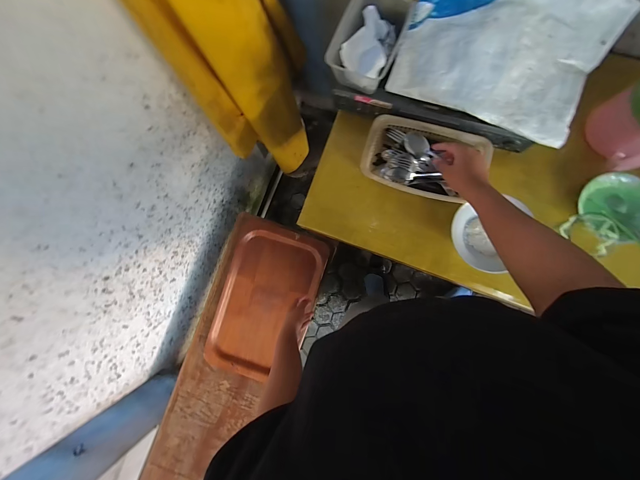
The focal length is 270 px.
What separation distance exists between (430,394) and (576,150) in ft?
2.115

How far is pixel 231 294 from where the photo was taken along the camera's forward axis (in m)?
0.940

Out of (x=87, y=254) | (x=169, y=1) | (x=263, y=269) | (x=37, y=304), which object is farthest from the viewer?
(x=263, y=269)

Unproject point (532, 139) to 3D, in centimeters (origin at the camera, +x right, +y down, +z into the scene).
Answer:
(41.2, -19.4, 52.0)

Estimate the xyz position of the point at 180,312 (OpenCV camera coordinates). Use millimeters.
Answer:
(-553, 285, 1062)

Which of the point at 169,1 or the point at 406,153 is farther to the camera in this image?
the point at 406,153

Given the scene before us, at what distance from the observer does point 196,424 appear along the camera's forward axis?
95.1 cm

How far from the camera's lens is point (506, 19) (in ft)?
1.591

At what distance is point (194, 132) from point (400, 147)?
562mm

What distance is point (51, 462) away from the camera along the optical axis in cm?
70.9

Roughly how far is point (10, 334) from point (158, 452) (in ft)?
2.455

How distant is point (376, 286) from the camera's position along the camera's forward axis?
1.375 m

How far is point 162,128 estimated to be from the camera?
2.104ft

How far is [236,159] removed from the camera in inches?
40.05

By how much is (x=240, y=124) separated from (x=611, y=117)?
0.882 metres

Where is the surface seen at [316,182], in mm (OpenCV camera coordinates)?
(-10, -144, 671)

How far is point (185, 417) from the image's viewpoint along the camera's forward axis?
953mm

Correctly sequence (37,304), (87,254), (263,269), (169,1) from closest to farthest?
1. (169,1)
2. (37,304)
3. (87,254)
4. (263,269)

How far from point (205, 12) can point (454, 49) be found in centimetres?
46.9

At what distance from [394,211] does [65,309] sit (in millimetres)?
758

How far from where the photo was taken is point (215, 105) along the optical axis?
0.676m

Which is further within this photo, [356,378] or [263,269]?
[263,269]

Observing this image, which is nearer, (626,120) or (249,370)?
(626,120)
